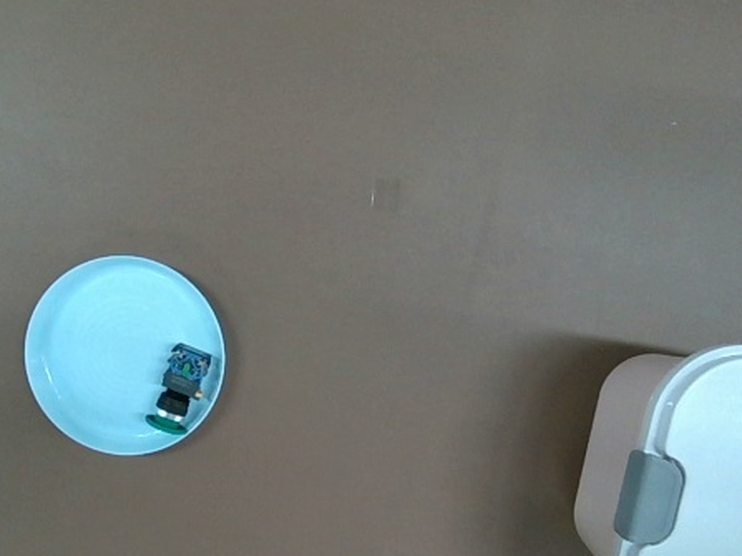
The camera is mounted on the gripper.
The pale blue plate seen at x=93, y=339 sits 60.3 centimeters from the camera.
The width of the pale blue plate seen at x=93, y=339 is 18.7 centimeters.
